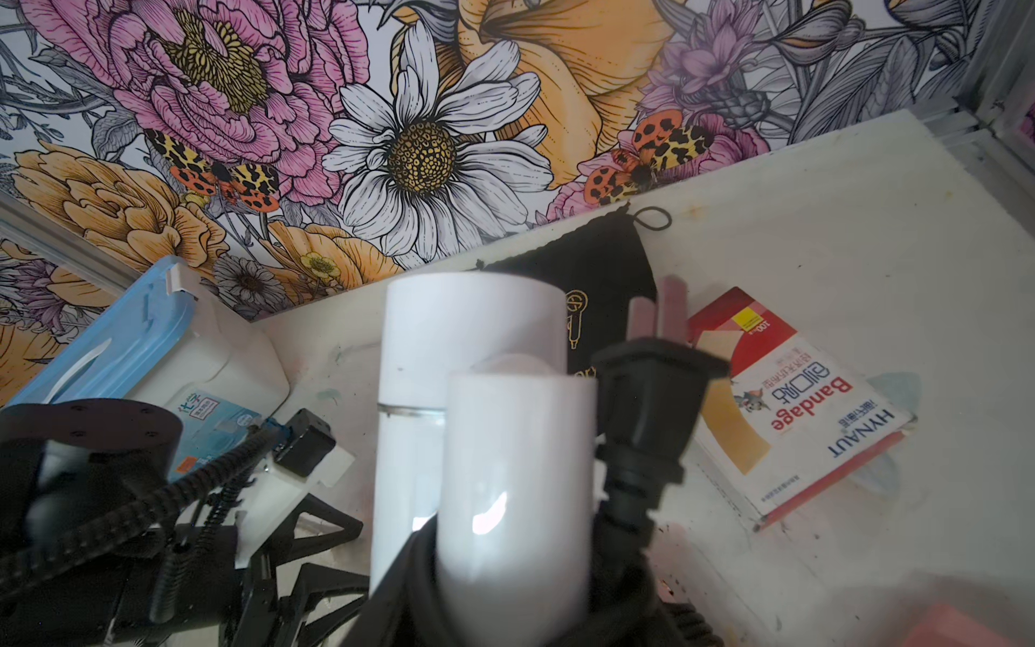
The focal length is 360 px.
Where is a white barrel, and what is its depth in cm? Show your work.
Pixel: (515, 508)
Edge pixels: (441, 499), (592, 506)
Span in the image = sqrt((592 - 441)^2 + (506 - 499)^2) = 151 px
Physical span ≈ 3.0 cm
Depth = focal length * physical span / span in the image = 360 * 3.0 / 151 = 7.2 cm
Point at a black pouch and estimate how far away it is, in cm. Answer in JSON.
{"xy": [594, 263], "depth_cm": 38.9}
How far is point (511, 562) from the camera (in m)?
0.07
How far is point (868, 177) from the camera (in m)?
0.34
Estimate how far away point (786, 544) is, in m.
0.24
